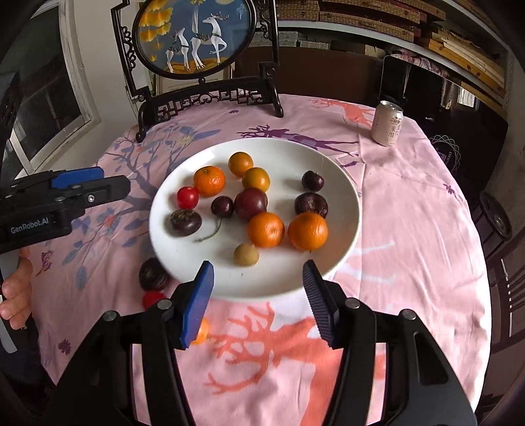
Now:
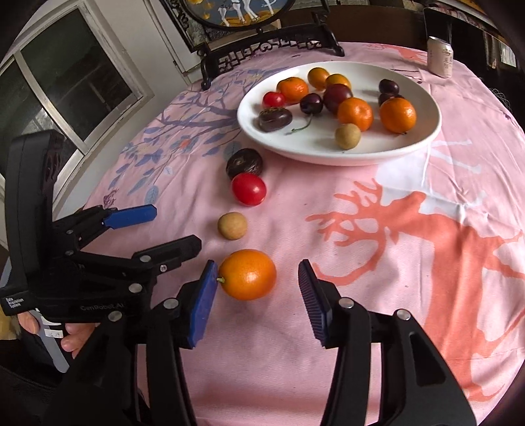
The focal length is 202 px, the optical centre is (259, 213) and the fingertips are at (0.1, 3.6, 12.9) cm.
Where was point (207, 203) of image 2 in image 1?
[126, 304]
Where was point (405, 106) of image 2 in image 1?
[316, 226]
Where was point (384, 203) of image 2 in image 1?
[274, 328]
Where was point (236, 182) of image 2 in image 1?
[144, 300]
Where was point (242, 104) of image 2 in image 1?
[159, 192]
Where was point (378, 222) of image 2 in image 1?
[264, 345]
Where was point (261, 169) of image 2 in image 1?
[168, 282]
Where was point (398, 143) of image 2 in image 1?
[300, 265]
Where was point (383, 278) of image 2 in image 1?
[264, 389]
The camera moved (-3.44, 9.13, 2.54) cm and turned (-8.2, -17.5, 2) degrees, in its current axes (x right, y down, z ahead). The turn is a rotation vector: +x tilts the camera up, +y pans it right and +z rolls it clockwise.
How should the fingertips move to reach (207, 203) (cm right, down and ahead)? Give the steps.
In image 1: (126, 304)
Lens distortion: too large to triangulate
Depth by eye ≈ 20.7 cm
Right of the camera ≈ -5.5 cm
Down from the camera ≈ -1.0 cm
From the fingertips = (right, down, depth) - fingertips = (-5.5, -1.0, 20.7) - (0.1, 3.6, 12.9) = (-5.6, -4.6, 7.8) cm
Between the fingers? no
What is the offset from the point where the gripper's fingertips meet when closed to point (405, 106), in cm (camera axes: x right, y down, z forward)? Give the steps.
In image 1: (316, 226)
Lens distortion: too large to triangulate
Depth by eye ≈ 13.9 cm
Right of the camera ≈ 14.4 cm
Down from the camera ≈ -10.6 cm
From the fingertips = (right, down, depth) - fingertips = (14.4, -10.6, 13.9) - (0.1, 3.6, 12.9) = (14.3, -14.2, 1.0) cm
Between the fingers? no
